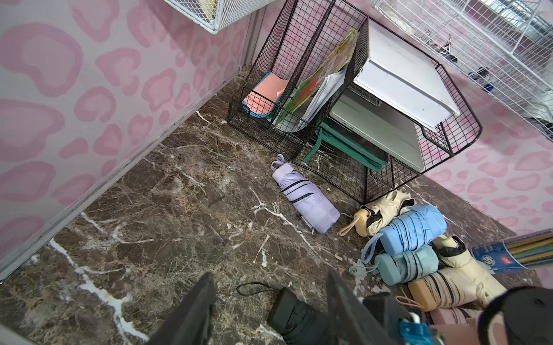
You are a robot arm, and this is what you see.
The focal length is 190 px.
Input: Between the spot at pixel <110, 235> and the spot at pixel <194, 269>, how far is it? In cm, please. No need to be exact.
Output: Around 13 centimetres.
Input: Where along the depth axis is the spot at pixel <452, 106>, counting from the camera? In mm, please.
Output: 316 millimetres.
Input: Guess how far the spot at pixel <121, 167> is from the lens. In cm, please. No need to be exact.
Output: About 34 centimetres from the camera.
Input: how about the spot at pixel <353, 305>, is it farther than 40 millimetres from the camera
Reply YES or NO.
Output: YES
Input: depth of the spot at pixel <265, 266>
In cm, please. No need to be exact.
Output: About 34 centimetres.
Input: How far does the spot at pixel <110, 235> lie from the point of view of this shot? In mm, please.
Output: Depth: 285 millimetres.
